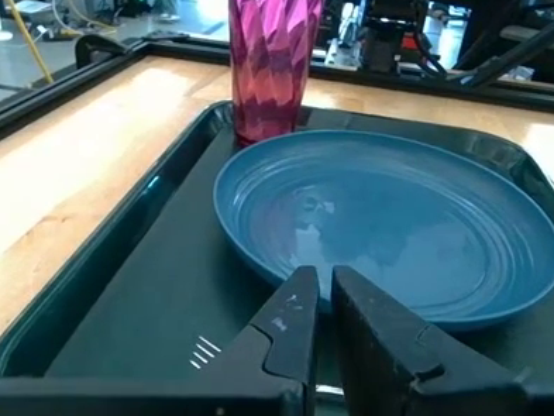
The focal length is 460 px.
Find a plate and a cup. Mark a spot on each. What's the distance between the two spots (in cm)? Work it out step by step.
Plate: pixel (371, 202), depth ~ 41.0 cm
Cup: pixel (274, 0), depth ~ 40.0 cm
Difference in the image plane ~ 19.8 cm
Depth difference = 41.0 - 40.0 = 1.0 cm
Straight-line distance = sqrt(difference in the image plane**2 + depth difference**2) = sqrt(19.8**2 + 1.0**2) = 19.8 cm
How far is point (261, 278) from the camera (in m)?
0.29
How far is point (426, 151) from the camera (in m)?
0.45
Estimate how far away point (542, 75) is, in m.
0.87
